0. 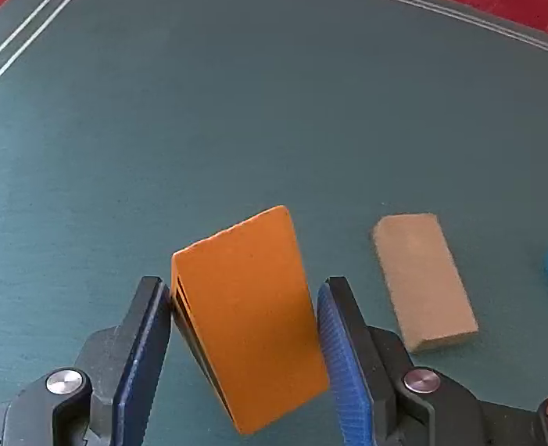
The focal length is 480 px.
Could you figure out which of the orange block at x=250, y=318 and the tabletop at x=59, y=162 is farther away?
That's the tabletop.
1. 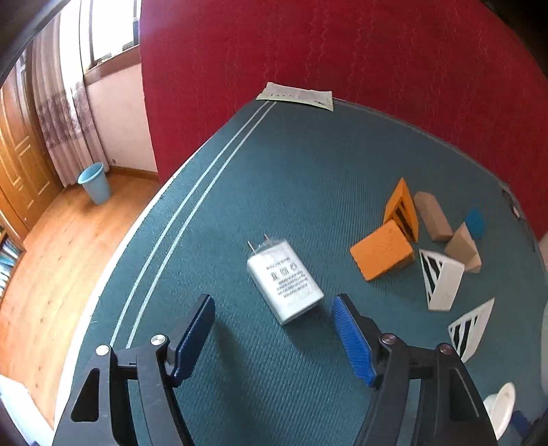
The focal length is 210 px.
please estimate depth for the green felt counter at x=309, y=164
About 22.0 cm.
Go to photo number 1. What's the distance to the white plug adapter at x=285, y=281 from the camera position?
The white plug adapter at x=285, y=281 sits about 11.9 cm away.
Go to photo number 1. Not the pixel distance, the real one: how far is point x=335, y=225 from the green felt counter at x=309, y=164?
~8.5 cm
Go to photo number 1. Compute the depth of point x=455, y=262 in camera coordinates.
Depth: 12.6 cm.
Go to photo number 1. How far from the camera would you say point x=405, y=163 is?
Estimated at 25.2 cm.
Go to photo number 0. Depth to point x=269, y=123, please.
Somewhere near 25.1 cm.
